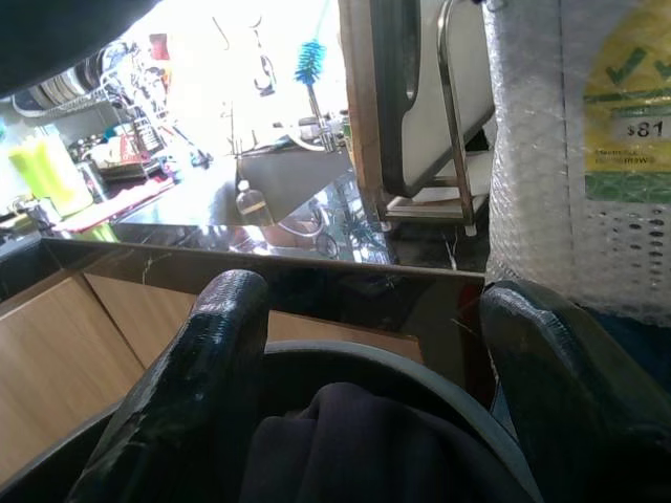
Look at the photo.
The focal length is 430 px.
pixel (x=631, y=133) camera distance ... 0.172 meters.
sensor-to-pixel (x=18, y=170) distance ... 1.241 meters.
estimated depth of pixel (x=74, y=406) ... 1.096 meters.
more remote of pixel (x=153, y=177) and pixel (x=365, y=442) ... Pixel (x=153, y=177).
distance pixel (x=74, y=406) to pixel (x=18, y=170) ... 0.698 meters.
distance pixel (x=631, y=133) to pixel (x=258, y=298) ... 0.167 meters.
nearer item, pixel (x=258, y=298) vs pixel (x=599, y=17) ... Pixel (x=258, y=298).
